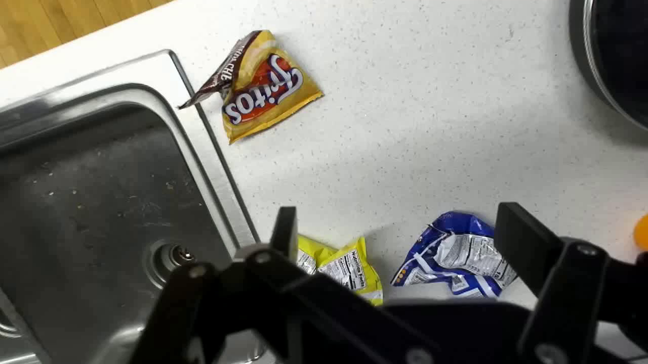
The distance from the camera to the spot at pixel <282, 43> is 41.0cm.
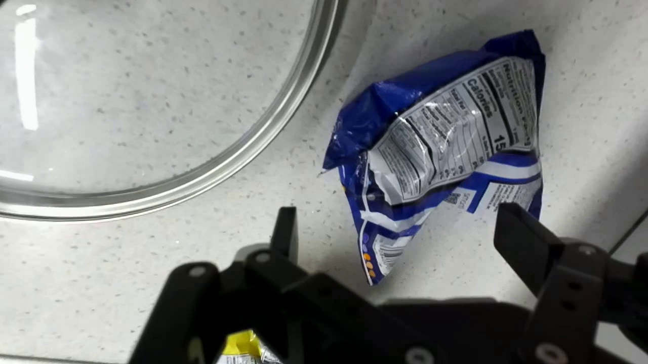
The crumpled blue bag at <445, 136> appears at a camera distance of 19.5cm.
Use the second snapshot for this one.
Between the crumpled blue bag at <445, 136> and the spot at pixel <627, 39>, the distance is 15.2cm.
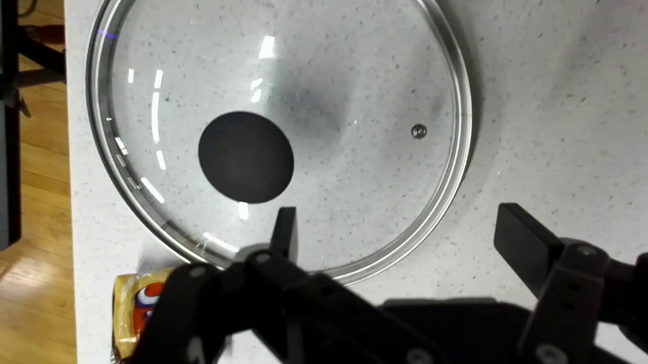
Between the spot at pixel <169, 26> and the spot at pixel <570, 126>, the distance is 28.3cm.
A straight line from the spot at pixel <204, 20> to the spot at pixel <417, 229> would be 21.8cm long.
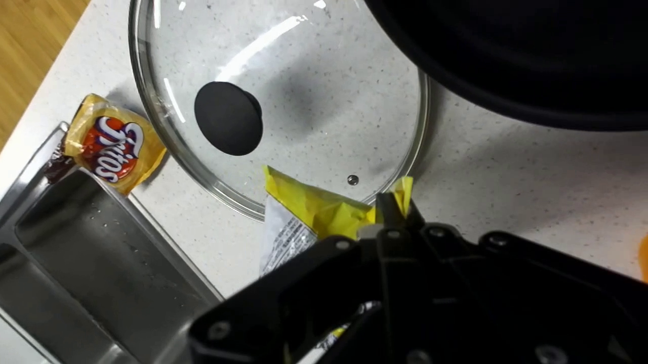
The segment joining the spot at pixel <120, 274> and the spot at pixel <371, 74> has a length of 77.4cm.
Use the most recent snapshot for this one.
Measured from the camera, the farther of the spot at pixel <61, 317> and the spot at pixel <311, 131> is the spot at pixel <61, 317>.
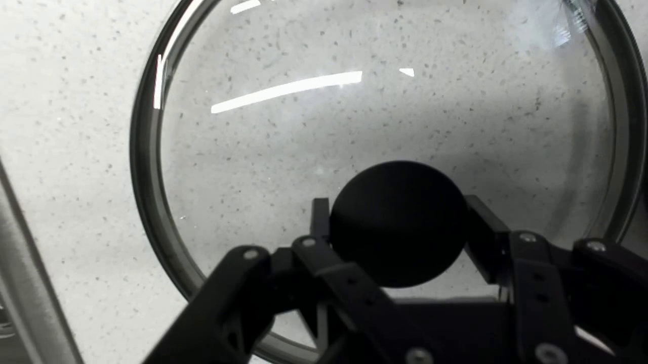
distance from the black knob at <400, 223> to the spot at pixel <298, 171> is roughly 11.1cm
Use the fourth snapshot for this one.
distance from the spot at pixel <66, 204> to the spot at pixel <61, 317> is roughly 48.5cm
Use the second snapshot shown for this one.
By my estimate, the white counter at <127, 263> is 24.4cm from the camera.
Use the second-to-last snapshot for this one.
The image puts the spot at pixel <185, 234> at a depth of 48.0cm.
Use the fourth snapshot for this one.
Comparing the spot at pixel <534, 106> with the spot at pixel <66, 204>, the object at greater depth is the spot at pixel <66, 204>.
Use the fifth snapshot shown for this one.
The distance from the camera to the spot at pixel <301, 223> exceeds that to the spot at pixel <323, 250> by 14.2cm.
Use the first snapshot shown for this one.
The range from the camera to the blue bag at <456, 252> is 44.5cm.
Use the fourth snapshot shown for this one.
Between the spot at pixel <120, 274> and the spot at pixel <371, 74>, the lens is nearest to the spot at pixel <371, 74>.
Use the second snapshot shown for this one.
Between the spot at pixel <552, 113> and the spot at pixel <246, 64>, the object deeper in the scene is the spot at pixel <552, 113>.
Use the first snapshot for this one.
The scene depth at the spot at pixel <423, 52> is 40.4cm.
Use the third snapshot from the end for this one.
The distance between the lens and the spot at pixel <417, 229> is 29.2cm.
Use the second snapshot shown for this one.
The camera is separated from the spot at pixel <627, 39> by 23.7cm.
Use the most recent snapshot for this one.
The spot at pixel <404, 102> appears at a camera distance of 22.8cm.
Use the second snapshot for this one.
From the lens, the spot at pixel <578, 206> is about 30.3cm away.
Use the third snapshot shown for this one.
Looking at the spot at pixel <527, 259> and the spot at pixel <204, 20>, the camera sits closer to the spot at pixel <527, 259>.
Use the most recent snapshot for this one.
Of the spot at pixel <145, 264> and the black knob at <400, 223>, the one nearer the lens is the black knob at <400, 223>.
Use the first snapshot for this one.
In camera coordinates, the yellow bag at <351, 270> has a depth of 42.6cm.
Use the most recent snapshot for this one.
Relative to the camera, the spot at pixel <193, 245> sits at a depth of 26.9cm.
